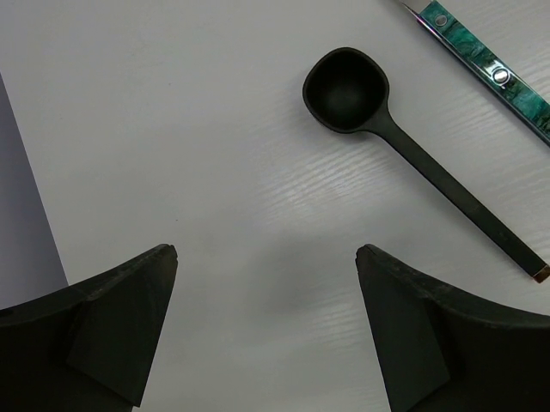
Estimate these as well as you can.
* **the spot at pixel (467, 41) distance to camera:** 0.189 metres
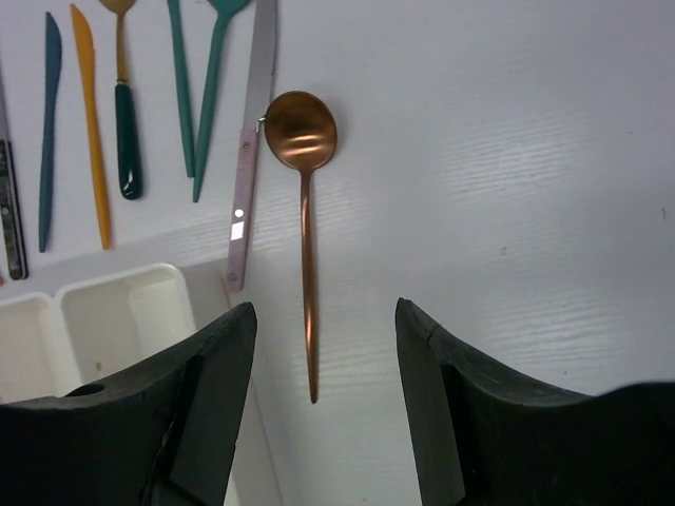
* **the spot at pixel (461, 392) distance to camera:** 0.072 metres
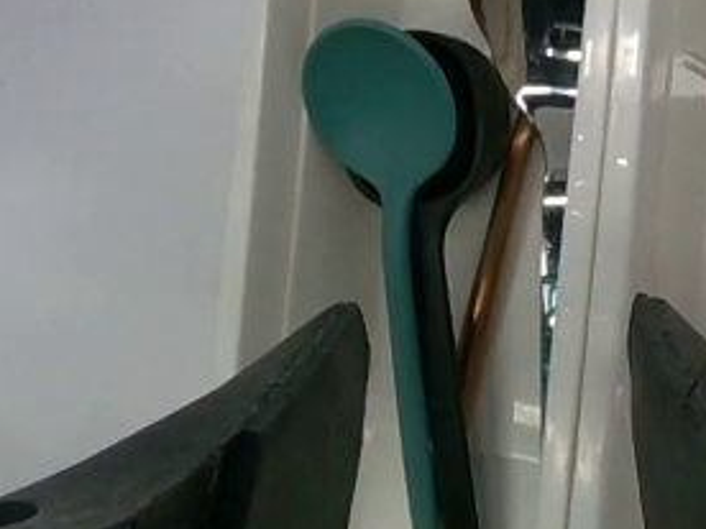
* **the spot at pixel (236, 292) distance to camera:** 0.256 metres
